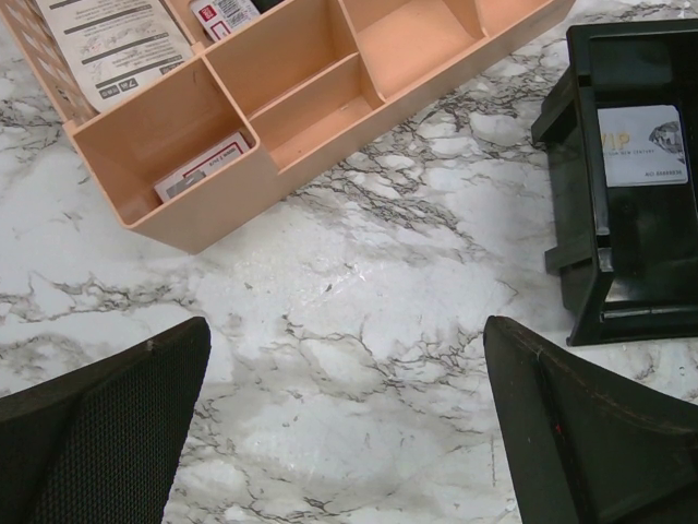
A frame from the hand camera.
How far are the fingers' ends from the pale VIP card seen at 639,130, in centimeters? Approximately 29 centimeters.
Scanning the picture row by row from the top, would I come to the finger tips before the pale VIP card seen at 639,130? No.
